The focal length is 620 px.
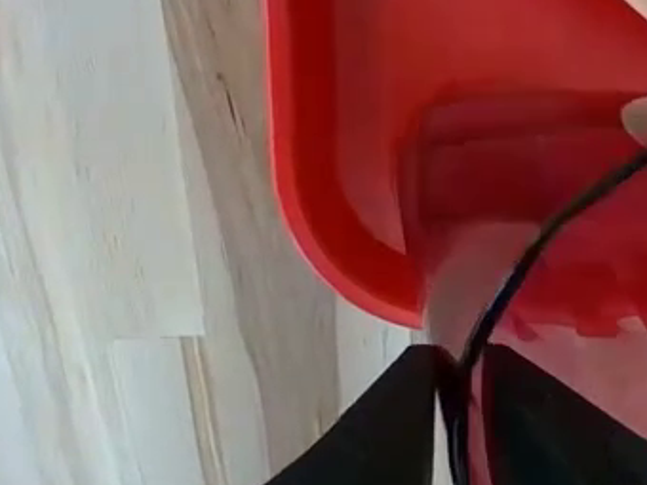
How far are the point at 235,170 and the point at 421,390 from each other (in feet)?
0.593

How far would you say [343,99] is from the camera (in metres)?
0.235

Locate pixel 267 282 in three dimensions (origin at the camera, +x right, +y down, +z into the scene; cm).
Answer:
(-2.3, 1.7, 26.4)

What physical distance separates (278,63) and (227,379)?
14.0 cm

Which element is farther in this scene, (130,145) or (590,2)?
(130,145)

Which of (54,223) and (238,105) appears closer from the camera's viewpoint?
(238,105)

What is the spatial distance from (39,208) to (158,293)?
57mm

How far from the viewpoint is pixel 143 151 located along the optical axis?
0.252 m

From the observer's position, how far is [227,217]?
257 mm

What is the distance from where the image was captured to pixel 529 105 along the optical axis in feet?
0.757

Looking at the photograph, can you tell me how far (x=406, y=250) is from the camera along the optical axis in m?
0.242

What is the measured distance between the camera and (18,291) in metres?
0.275

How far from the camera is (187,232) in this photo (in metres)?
0.261

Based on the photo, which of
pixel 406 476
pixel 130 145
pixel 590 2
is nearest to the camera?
pixel 406 476

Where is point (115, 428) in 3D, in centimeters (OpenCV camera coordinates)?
(-9.4, 8.6, 29.3)

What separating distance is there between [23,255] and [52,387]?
0.202 ft

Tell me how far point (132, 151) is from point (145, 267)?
4.8cm

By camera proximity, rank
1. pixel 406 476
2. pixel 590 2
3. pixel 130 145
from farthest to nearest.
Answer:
pixel 130 145, pixel 590 2, pixel 406 476

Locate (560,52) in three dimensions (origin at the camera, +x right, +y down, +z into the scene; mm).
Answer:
(89, -72, 224)

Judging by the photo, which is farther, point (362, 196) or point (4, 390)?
point (4, 390)

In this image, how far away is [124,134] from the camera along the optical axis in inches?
9.86

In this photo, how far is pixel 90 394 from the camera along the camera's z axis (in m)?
0.288

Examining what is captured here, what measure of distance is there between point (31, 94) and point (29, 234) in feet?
0.184
